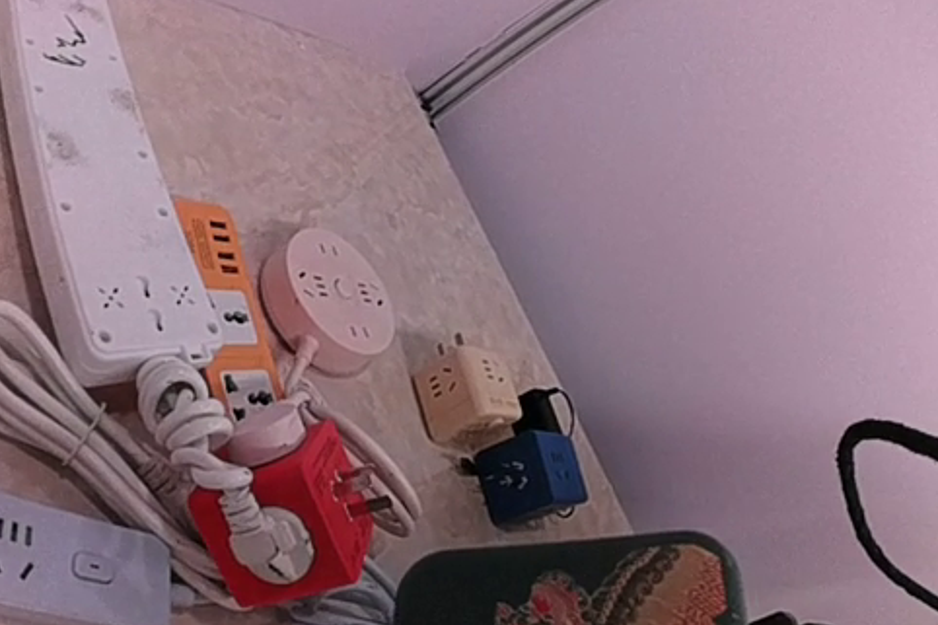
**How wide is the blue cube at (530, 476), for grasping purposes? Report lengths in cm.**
Probably around 7.7 cm.

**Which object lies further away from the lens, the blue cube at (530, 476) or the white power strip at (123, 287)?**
The farther one is the blue cube.

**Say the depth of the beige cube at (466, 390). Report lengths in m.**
Close to 0.496 m.

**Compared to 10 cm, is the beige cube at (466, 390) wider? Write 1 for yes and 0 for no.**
0

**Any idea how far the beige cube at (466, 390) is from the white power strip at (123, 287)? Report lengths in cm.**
Roughly 26.7 cm in a straight line.

